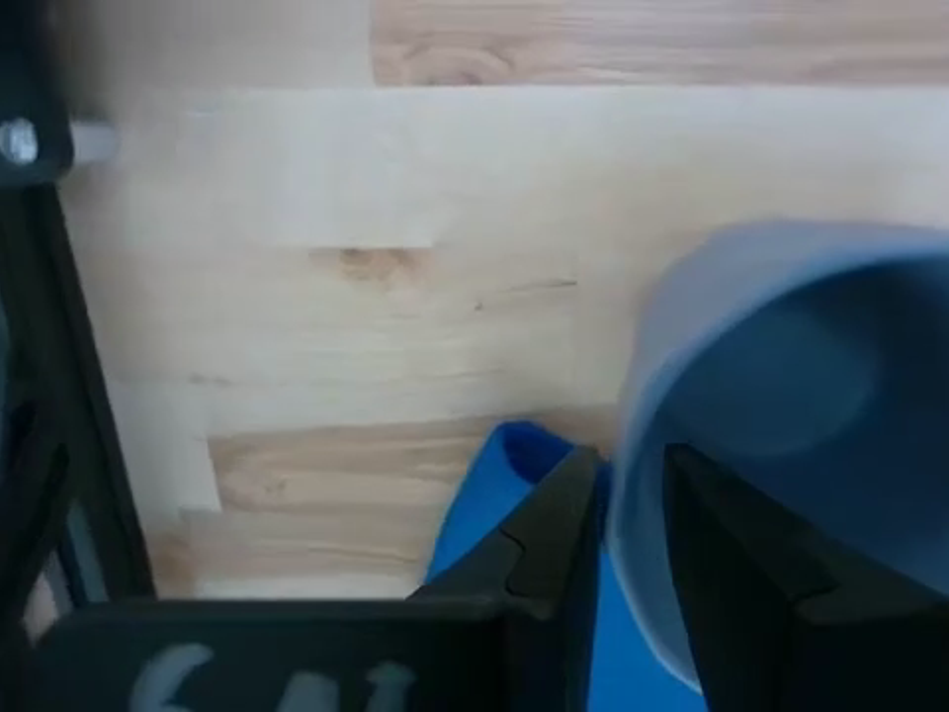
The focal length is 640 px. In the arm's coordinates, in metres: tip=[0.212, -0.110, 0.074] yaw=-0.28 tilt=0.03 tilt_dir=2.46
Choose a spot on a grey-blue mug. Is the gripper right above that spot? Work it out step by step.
Grey-blue mug: at (900, 436)
Going straight down, the gripper lands at: (610, 331)
Offset right in the picture ~ 0.071 m
Offset up in the picture ~ -0.014 m
Picture right, in the arm's axes = (cos(yaw), sin(yaw)) = (cos(-0.28), sin(-0.28)) = (0.961, -0.276)
Picture up, in the arm's axes = (-sin(yaw), cos(yaw)) = (0.276, 0.961)
Move = offset right * picture right + offset up * picture up = 0.071 * (0.961, -0.276) + (-0.014) * (0.276, 0.961) = (0.064, -0.033) m
Goal = tip + move = (0.212, -0.110) + (0.064, -0.033) = (0.276, -0.143) m
Distance to move = sqrt(0.064**2 + (-0.033)**2) = 0.072 m
Lined up (within 0.02 m)? 0.072 >= 0.02, so no
